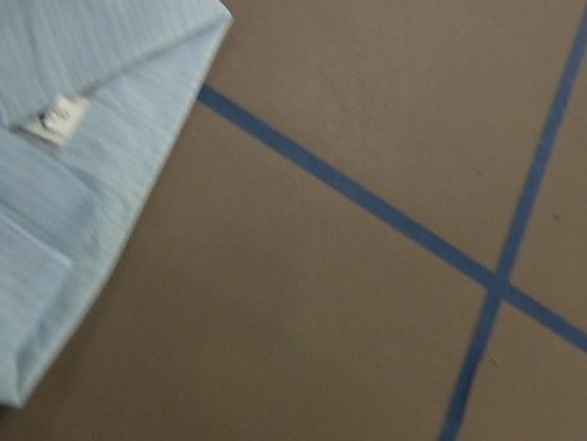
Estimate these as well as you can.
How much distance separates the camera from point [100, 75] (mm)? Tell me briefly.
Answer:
Roughly 260 mm from the viewpoint.
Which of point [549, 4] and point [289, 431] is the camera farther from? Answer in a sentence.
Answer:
The more distant is point [549, 4].
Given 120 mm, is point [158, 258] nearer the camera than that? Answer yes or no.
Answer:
no
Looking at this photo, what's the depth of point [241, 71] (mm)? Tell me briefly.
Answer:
297 mm, roughly.
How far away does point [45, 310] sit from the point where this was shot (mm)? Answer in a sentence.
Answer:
Its depth is about 236 mm.
